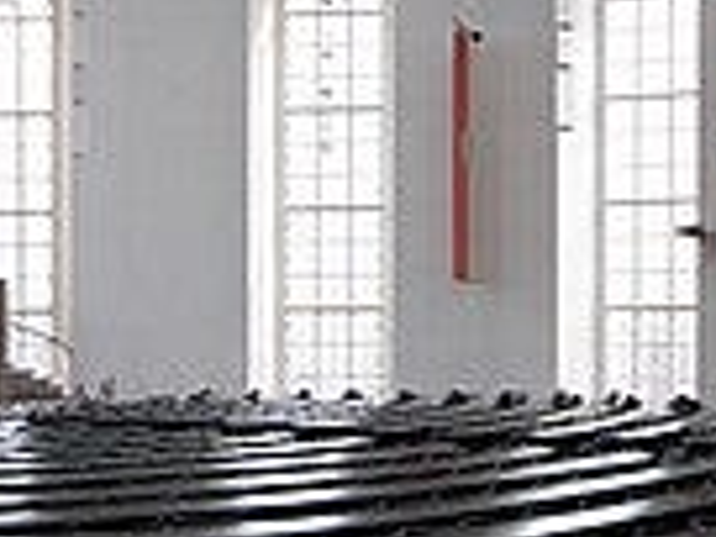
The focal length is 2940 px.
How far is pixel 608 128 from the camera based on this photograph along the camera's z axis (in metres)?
32.0

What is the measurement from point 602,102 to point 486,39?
1.39 metres

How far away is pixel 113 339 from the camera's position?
31700 mm

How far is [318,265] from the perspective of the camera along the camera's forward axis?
3279 cm

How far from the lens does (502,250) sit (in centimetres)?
3175

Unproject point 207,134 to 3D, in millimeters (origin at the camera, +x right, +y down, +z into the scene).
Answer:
(-1609, -1442, 31849)

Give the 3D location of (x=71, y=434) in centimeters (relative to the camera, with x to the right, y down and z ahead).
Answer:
(-220, 129, 2279)

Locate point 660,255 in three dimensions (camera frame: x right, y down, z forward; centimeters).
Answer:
(307, -15, 3180)

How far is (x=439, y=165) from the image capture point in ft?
105

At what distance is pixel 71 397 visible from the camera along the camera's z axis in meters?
31.0

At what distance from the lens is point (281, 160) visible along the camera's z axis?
32.8 meters

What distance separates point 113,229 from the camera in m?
31.6

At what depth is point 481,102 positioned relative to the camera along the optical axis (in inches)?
1246
